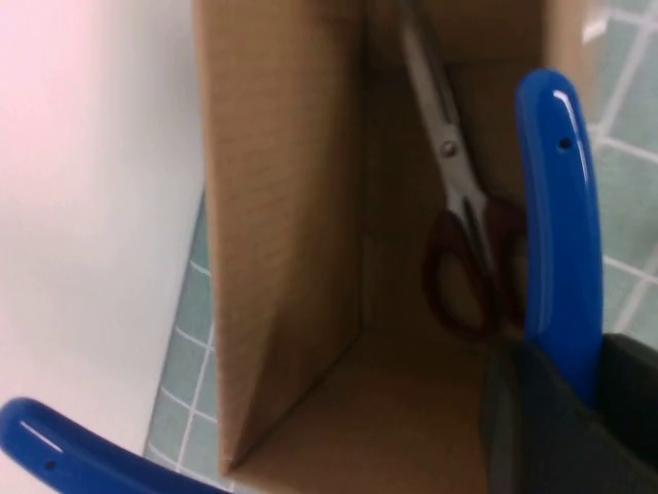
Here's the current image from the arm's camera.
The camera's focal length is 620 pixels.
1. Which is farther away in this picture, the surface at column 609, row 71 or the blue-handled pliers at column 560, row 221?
The surface at column 609, row 71
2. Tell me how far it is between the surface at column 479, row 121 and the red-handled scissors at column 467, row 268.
Approx. 65 millimetres
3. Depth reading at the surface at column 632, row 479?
Approx. 64 millimetres
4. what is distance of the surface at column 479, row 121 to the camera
Approx. 277 millimetres
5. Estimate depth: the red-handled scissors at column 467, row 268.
Approx. 281 millimetres
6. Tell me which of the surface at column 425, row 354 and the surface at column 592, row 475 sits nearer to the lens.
The surface at column 592, row 475
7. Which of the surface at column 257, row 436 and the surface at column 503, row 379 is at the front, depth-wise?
The surface at column 503, row 379
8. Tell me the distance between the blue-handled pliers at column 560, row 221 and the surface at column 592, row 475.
Approx. 52 millimetres
